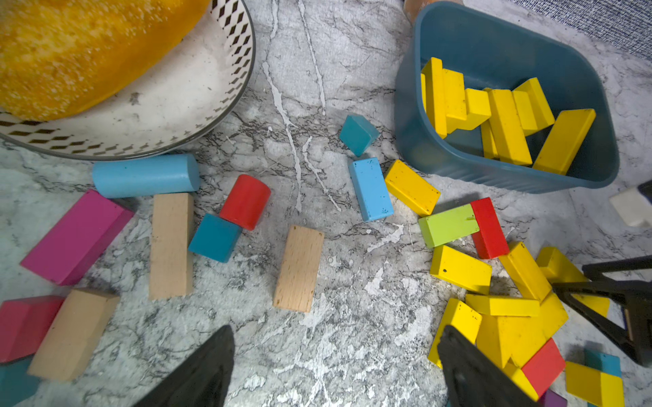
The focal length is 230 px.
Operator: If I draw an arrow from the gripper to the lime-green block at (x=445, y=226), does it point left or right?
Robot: Right.
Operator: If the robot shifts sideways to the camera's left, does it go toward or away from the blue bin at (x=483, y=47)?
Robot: Away from.
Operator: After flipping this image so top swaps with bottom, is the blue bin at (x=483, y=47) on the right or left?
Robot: Right.
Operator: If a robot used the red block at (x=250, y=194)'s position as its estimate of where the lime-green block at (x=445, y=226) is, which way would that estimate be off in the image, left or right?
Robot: Left.
